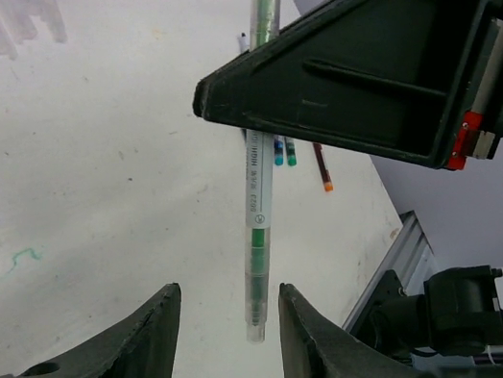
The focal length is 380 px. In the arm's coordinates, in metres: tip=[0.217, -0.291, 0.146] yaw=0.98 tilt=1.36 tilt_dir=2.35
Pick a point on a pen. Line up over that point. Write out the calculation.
Pen: pixel (319, 152)
Where the gripper would land: (234, 289)
Offset right in the image: about 0.261 m
Offset up in the image: about 0.272 m
Image right, in the arm's axes = (cos(yaw), sin(yaw)) = (cos(0.98), sin(0.98)) = (0.557, 0.830)
Image up, in the arm's axes = (-sin(yaw), cos(yaw)) = (-0.830, 0.557)
Move = offset right * image right + offset up * image up = 0.261 * (0.557, 0.830) + 0.272 * (-0.830, 0.557) = (-0.080, 0.368) m
Goal = tip + move = (0.217, -0.291) + (-0.080, 0.368) = (0.137, 0.077) m
Length of the move = sqrt((-0.080)^2 + 0.368^2) = 0.377 m
Lined up before moving (within 0.02 m)? 0.377 >= 0.02, so no
